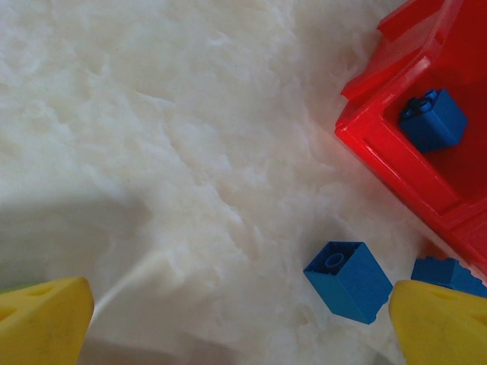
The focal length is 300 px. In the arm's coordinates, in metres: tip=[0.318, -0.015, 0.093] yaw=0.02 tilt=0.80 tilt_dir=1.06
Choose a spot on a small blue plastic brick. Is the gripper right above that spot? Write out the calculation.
Small blue plastic brick: pixel (350, 280)
Where the gripper would land: (172, 274)
Offset right in the image ≈ 0.098 m
Offset up in the image ≈ -0.004 m
Image right, in the arm's axes = (cos(yaw), sin(yaw)) = (cos(0.02), sin(0.02)) = (1.000, 0.020)
Image up, in the arm's axes = (-sin(yaw), cos(yaw)) = (-0.020, 1.000)
Move = offset right * image right + offset up * image up = 0.098 * (1.000, 0.020) + (-0.004) * (-0.020, 1.000) = (0.098, -0.002) m
New position = tip + move = (0.318, -0.015) + (0.098, -0.002) = (0.416, -0.017) m
Length of the move = sqrt(0.098^2 + (-0.002)^2) = 0.098 m
Lined up (within 0.02 m)? 0.098 >= 0.02, so no
